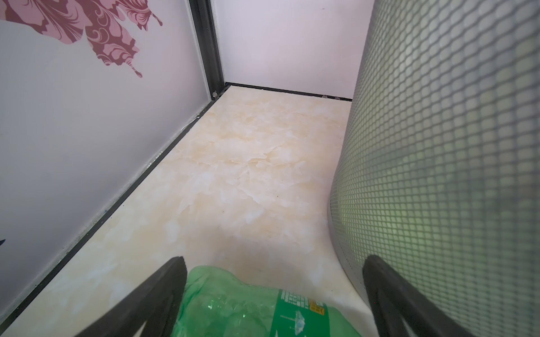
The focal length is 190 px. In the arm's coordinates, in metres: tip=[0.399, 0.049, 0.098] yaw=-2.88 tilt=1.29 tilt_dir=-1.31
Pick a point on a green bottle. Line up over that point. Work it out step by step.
Green bottle: pixel (233, 306)
Where the gripper would land: (271, 291)
Gap right in the picture: about -0.022 m
Gap up in the picture: about -0.008 m
Picture right, in the arm's axes = (cos(yaw), sin(yaw)) = (cos(-2.88), sin(-2.88)) = (-0.966, -0.259)
Picture up, in the arm's axes = (-sin(yaw), cos(yaw)) = (0.259, -0.966)
Move = gap right * picture right + gap up * picture up = -0.022 * (-0.966, -0.259) + (-0.008) * (0.259, -0.966) = (0.019, 0.013) m
New position = tip + move = (0.399, 0.049) + (0.019, 0.013) = (0.418, 0.062) m
Length of the move = sqrt(0.019^2 + 0.013^2) = 0.023 m
Lined up already (within 0.02 m)? 0.023 >= 0.02, so no
